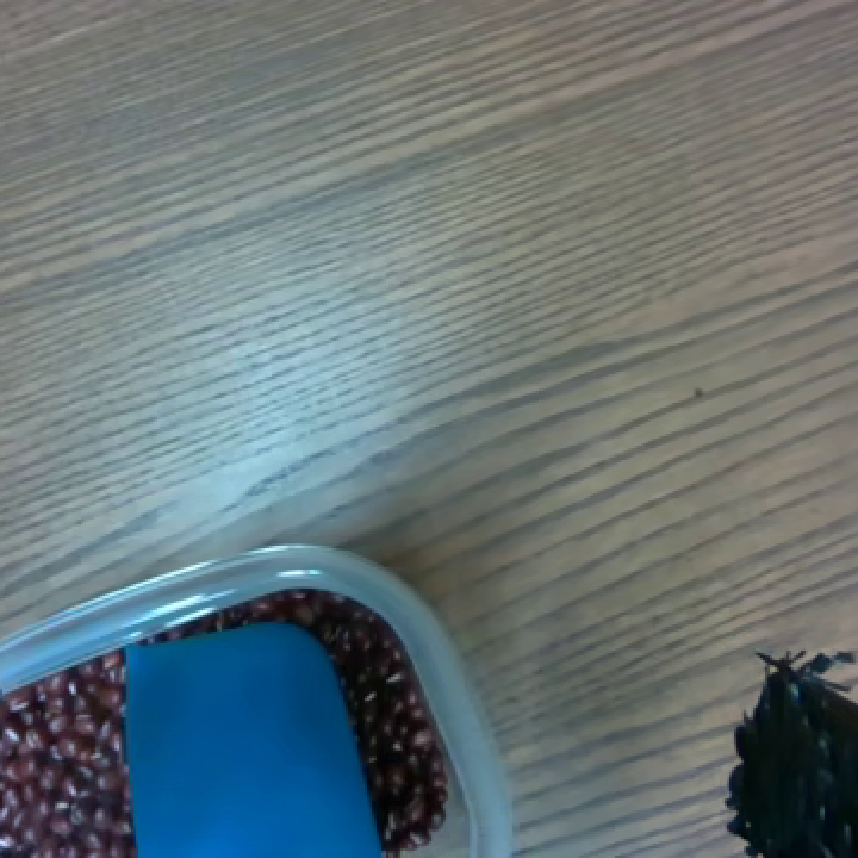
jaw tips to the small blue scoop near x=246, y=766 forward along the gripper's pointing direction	4.7 centimeters
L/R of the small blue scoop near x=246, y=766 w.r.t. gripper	Left
